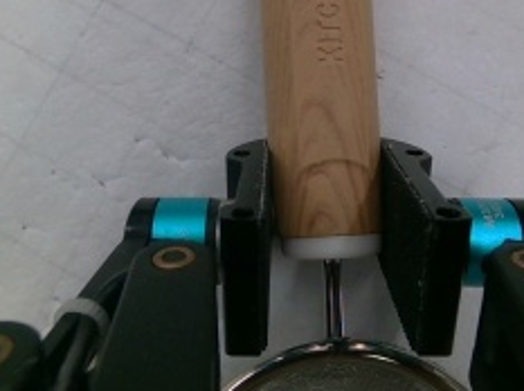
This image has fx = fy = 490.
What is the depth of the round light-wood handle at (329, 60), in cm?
8.6
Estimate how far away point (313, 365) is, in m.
0.090
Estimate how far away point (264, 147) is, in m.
0.091
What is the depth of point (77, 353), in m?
0.062
